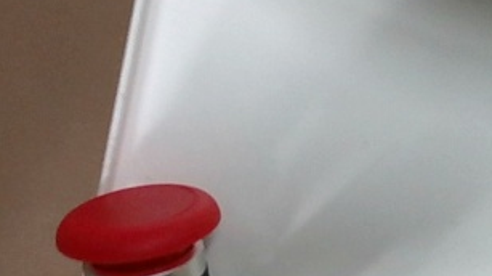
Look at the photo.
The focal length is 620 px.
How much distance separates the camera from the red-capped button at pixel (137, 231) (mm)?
The depth is 137 millimeters.
